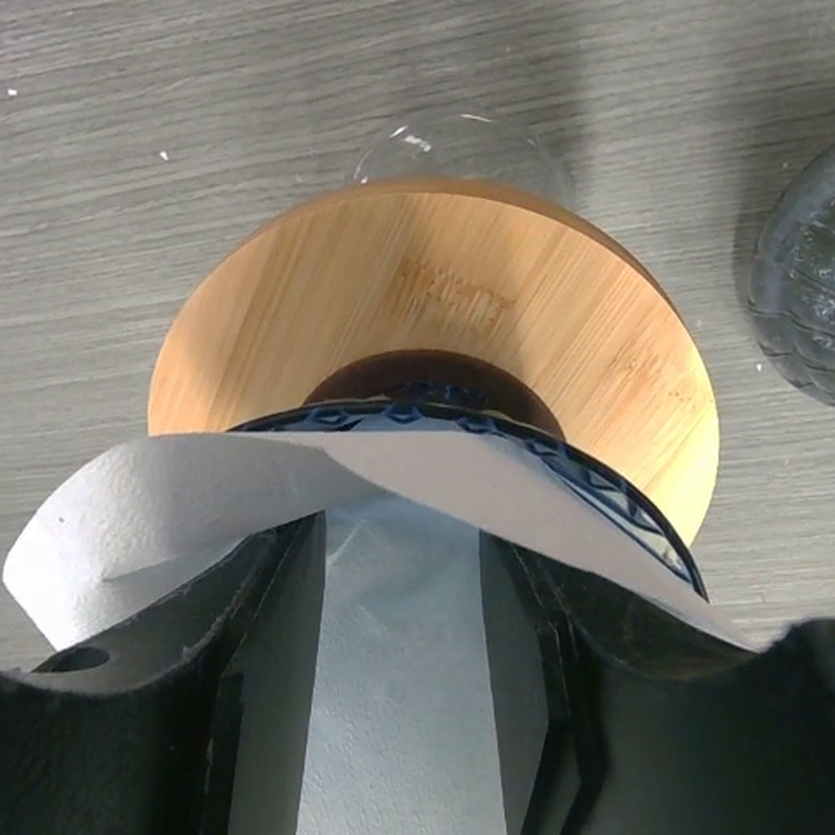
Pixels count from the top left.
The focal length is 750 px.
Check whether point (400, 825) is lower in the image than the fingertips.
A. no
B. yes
B
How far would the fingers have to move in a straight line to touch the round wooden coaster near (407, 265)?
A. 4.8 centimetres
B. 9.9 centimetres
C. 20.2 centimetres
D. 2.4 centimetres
A
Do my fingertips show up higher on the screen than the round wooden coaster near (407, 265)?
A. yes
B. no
B
